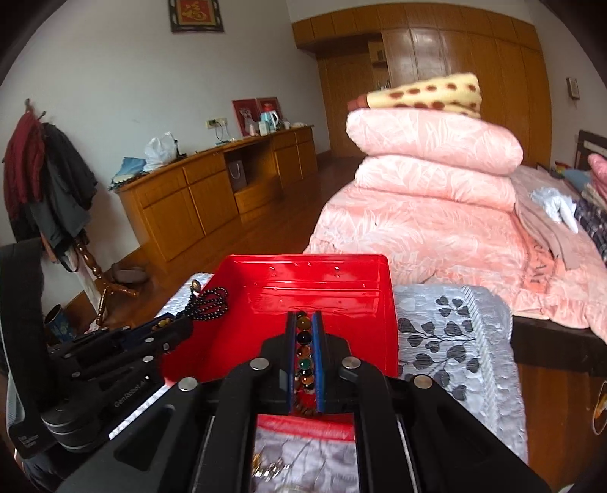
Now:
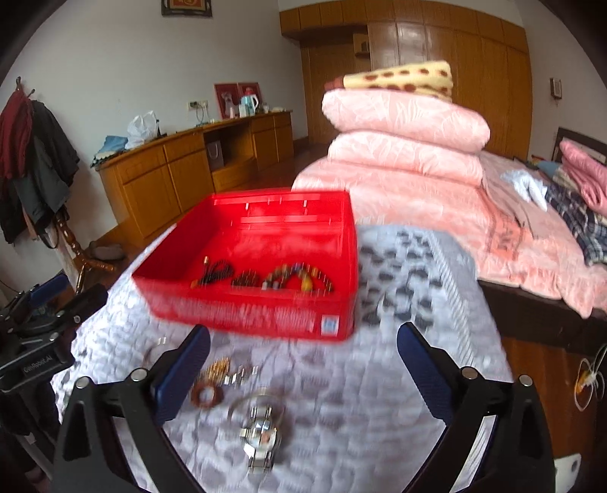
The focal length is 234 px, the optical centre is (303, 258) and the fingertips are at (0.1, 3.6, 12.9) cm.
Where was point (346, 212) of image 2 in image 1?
[383, 280]
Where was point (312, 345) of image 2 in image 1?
[343, 443]
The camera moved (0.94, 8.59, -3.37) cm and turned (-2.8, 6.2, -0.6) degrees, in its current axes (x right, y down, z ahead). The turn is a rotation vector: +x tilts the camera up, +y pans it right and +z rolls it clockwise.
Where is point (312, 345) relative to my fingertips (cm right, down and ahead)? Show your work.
Match in image 1: (343, 443)
Lens distortion: too large to triangulate
Depth by eye ≈ 21.8 cm
Right of the camera ≈ 0.8 cm
Down from the camera ≈ 8.5 cm
From the fingertips = (right, down, depth) - fingertips = (0.8, 8.5, 21.8) - (0.1, 3.6, 12.9) = (0.7, 4.9, 8.9) cm
Would the fingertips close on that exact spot? no
